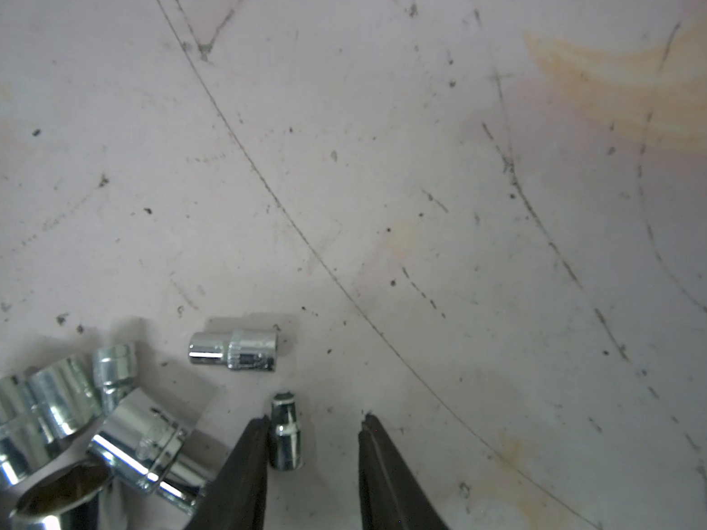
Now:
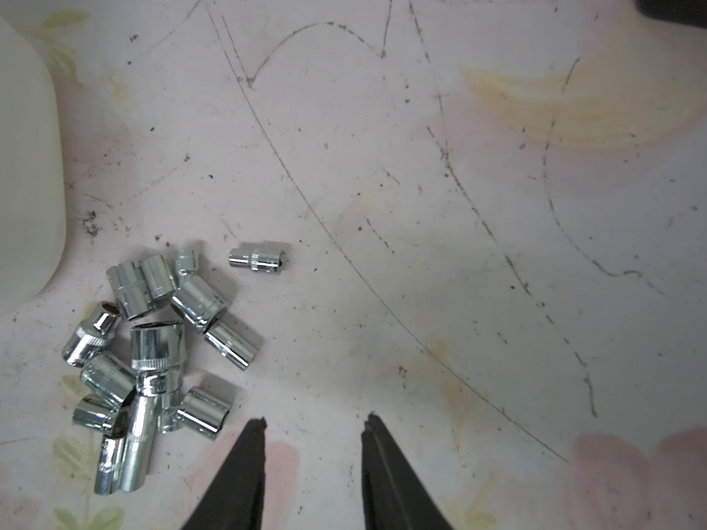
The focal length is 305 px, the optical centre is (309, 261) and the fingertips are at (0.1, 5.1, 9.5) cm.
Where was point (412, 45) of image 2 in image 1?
out of view
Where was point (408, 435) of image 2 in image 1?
out of view
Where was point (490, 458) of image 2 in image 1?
out of view
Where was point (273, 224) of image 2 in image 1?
[258, 284]
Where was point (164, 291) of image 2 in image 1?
[77, 423]
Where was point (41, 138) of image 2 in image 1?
out of view
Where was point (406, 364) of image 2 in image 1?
[469, 478]
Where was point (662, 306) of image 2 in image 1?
out of view
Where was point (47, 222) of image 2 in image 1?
out of view
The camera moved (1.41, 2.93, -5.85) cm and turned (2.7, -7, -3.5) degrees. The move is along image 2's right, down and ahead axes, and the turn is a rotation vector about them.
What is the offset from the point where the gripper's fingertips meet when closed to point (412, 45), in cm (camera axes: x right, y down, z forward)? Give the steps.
Same point in image 1: out of view, so can't triangulate
Depth ≈ 16.0 cm
Right of the camera ≈ 5.4 cm
Down from the camera ≈ -10.6 cm
From the fingertips = (right, down, depth) − fingertips = (5.4, -10.6, 16.0) − (0.1, 5.1, 9.5) = (5.3, -15.7, 6.5) cm
Between the fingers? no
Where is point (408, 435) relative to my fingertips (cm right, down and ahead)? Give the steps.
Same point in image 1: out of view, so can't triangulate
Depth ≈ 14.9 cm
Right of the camera ≈ 4.9 cm
Down from the camera ≈ 8.0 cm
From the fingertips = (right, down, depth) − fingertips = (4.9, 8.0, 14.9) − (0.1, 5.1, 9.5) = (4.8, 2.9, 5.4) cm
Between the fingers? no
